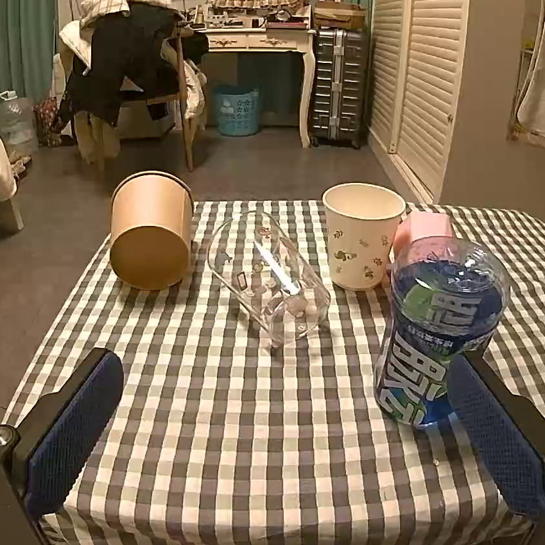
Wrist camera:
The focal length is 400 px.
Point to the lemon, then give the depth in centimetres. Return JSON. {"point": null, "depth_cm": null}
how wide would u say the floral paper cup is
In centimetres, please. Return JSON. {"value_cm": 5.7}
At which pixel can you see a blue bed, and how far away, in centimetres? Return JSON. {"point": null, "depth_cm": null}
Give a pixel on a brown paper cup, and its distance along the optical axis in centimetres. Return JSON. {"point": [152, 238], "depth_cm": 32.2}
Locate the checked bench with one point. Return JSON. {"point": [248, 443]}
